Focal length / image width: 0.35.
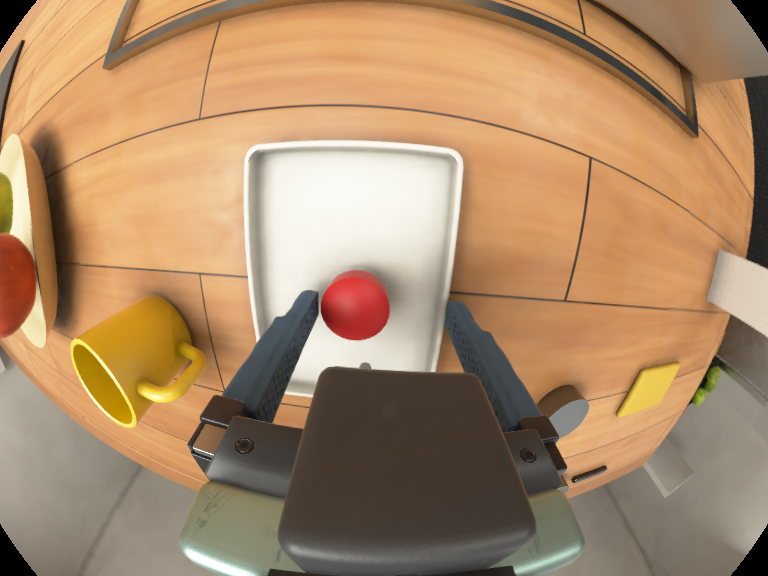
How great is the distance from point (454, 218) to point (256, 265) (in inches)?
5.06

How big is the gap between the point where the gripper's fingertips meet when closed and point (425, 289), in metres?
0.03

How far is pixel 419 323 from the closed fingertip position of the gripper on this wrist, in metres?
0.04

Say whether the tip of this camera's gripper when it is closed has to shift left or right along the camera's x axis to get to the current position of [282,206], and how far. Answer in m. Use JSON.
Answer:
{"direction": "left", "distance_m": 0.065}

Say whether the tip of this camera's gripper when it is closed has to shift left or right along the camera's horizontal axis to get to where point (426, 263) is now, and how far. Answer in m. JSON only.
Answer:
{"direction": "right", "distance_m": 0.028}

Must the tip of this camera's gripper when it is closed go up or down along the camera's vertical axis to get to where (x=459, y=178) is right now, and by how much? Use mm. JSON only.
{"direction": "up", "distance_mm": 75}

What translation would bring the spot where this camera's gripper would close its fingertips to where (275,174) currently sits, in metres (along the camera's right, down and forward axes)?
(-0.069, -0.085, -0.014)

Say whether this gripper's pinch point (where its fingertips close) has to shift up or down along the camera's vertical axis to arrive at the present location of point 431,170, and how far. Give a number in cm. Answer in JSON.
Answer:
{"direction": "up", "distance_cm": 8.5}

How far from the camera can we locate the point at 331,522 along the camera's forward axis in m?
0.02

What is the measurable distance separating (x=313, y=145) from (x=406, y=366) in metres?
0.17

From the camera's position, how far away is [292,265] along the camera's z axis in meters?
0.17

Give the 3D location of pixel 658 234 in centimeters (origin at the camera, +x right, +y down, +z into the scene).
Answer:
(27.5, -5.4, 16.8)

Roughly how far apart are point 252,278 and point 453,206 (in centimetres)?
13.2

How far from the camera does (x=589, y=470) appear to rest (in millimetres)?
307

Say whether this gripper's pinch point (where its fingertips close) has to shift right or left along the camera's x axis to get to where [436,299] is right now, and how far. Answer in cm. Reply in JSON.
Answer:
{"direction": "right", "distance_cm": 3.6}

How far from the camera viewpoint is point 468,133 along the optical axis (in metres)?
0.15

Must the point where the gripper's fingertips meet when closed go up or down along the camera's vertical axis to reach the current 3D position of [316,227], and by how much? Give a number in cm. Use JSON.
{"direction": "up", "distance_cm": 5.1}

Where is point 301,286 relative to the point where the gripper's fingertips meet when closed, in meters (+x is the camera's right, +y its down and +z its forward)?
(-0.056, -0.014, 0.012)

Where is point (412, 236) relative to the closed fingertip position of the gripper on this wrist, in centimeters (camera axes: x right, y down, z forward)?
(1.8, -4.5, 0.1)

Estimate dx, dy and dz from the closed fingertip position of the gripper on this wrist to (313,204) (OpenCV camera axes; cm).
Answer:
(-4.4, -6.5, -0.7)
